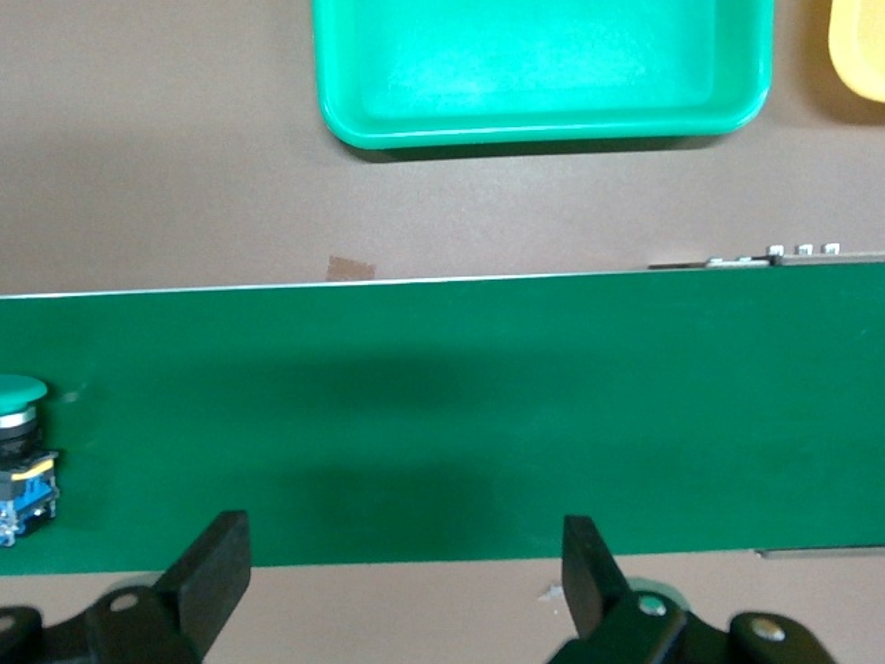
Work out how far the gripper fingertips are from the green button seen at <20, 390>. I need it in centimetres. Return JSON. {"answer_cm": 22.8}
